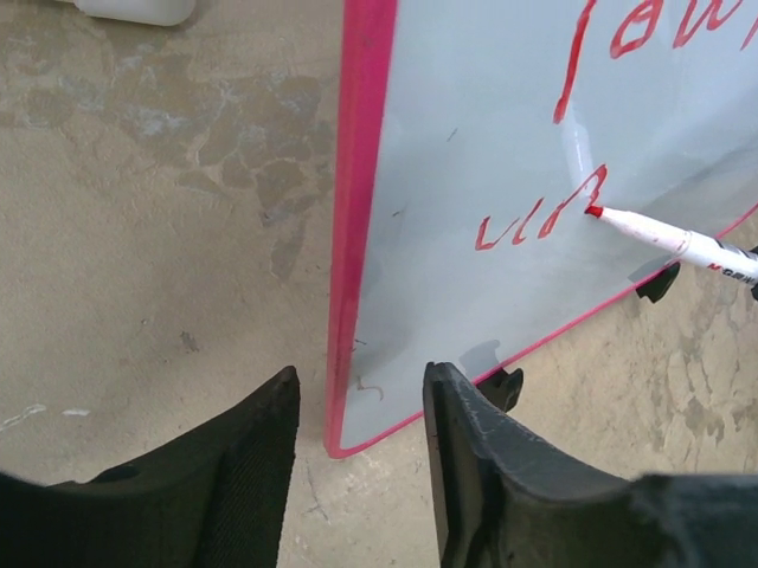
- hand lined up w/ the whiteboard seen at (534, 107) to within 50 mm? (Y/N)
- N.
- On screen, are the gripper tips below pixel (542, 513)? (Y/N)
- N.
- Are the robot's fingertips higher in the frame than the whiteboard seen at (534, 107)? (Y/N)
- N.
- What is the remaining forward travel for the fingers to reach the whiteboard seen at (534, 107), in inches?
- Still 0.7 in.
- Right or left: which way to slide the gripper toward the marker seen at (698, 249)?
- For the marker seen at (698, 249), it's right.
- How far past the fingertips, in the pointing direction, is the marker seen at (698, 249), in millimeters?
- 39 mm more.
